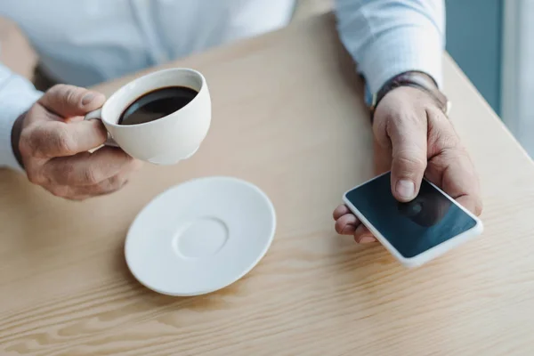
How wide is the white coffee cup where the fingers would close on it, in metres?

0.084

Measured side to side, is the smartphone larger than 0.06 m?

yep

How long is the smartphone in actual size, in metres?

0.124

